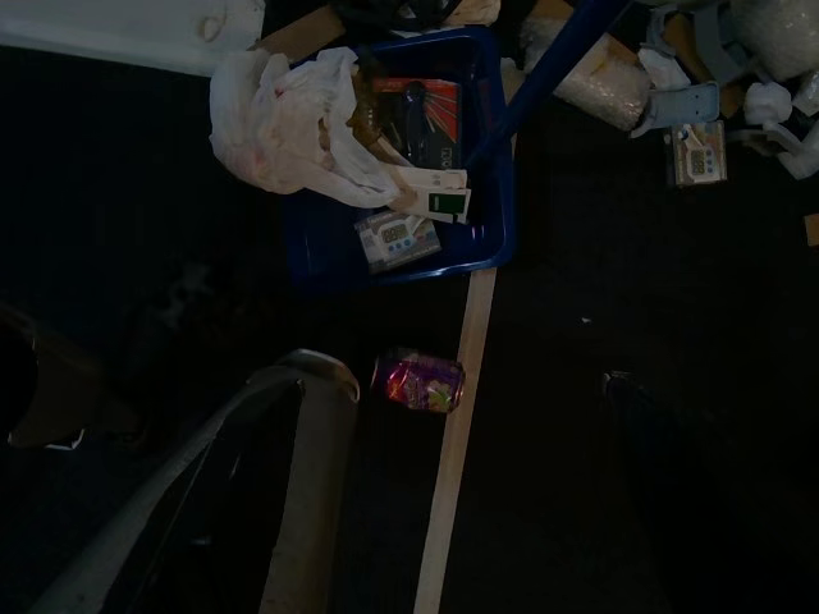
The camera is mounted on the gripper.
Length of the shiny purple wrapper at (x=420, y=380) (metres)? 0.103
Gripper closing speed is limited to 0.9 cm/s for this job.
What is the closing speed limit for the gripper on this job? 0.9 cm/s
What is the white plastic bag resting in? The white plastic bag is resting partly in the blue bin.
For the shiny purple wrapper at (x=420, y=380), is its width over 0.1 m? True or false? false
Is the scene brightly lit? No, it's quite dark.
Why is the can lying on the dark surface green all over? It isn't; the can is mostly purple.
